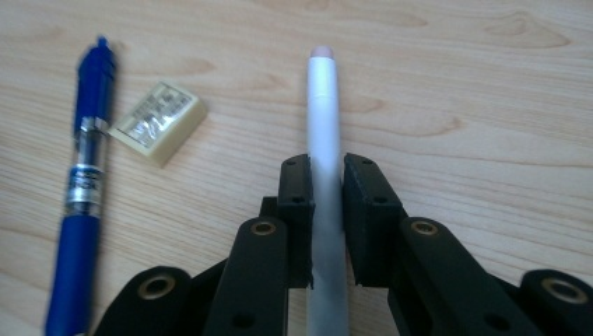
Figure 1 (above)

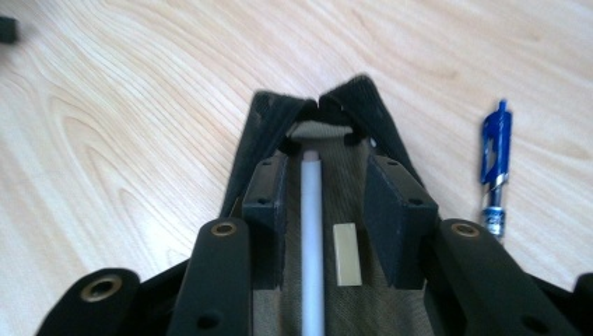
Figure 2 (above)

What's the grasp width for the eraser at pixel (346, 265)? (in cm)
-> 1.2 cm
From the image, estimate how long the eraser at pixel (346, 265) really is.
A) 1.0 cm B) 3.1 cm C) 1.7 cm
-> B
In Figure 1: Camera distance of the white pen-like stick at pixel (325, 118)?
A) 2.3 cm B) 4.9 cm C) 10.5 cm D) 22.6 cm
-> C
